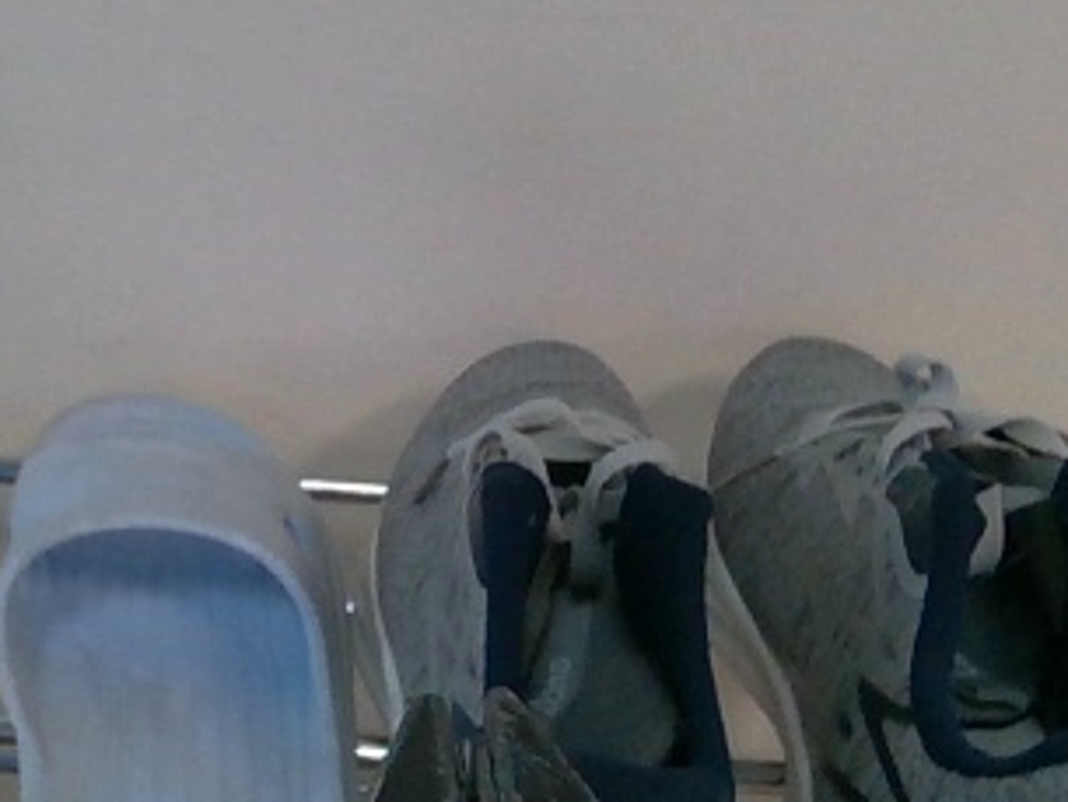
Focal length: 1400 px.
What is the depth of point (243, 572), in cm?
43.1
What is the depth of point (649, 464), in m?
0.335
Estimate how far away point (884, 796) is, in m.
0.283
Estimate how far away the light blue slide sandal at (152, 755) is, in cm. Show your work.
Physical size: about 9.3 cm
Edge pixels: (18, 768), (353, 738)
Size in pixels = sqrt((353 - 18)^2 + (768 - 738)^2) = 336 px
Depth = focal length * physical size / size in pixels = 1400 * 9.3 / 336 = 38.8 cm
